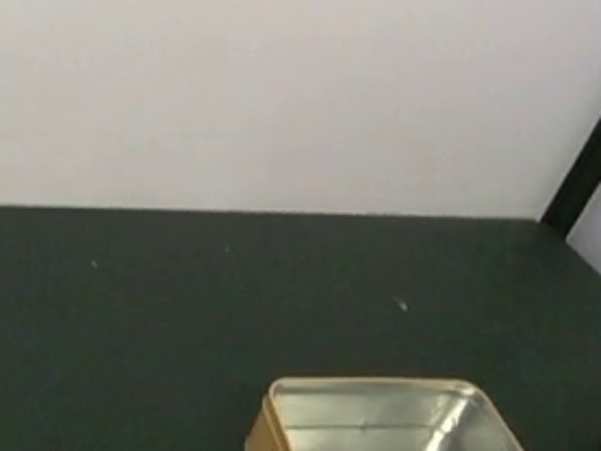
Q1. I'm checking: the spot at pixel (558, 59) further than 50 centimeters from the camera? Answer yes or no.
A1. Yes

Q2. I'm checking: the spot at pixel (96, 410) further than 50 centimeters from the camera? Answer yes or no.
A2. Yes

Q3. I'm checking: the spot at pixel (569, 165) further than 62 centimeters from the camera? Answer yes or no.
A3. Yes

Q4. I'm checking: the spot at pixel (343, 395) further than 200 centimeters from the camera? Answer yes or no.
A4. No

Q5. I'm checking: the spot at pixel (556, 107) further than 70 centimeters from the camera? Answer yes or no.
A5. Yes

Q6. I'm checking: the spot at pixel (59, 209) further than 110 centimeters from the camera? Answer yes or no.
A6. No

